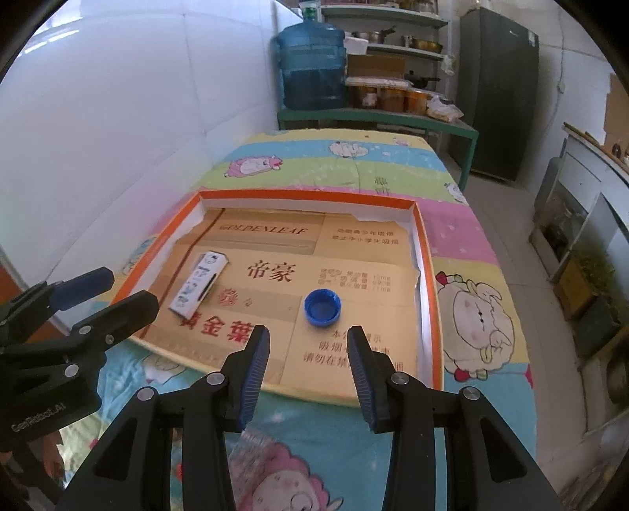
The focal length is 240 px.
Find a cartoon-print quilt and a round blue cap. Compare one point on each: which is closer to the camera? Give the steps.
Cartoon-print quilt: pixel (341, 474), depth ≈ 11.8 cm
Round blue cap: pixel (322, 306), depth ≈ 20.3 cm
Depths: 11.8 < 20.3
Closer to the camera: cartoon-print quilt
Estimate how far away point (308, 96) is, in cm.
77.9
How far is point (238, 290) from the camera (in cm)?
22.7
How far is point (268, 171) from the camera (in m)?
0.419
